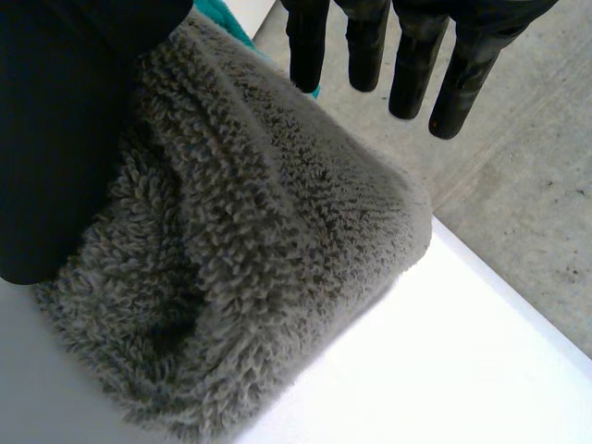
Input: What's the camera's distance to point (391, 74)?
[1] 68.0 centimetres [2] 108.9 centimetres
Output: [1]
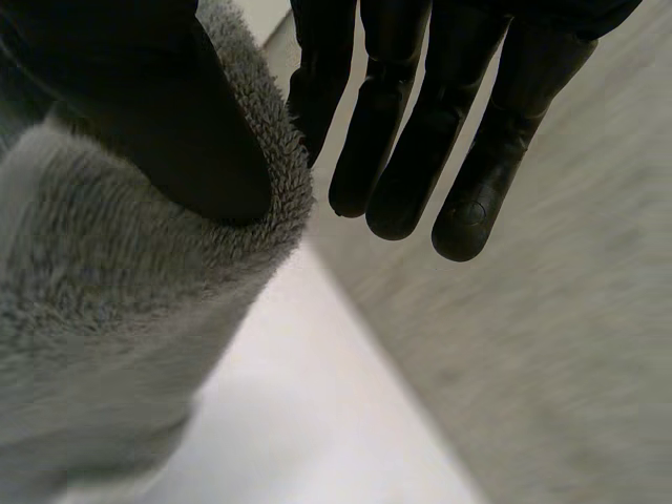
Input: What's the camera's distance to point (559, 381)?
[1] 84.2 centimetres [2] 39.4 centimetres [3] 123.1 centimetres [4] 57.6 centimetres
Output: [4]
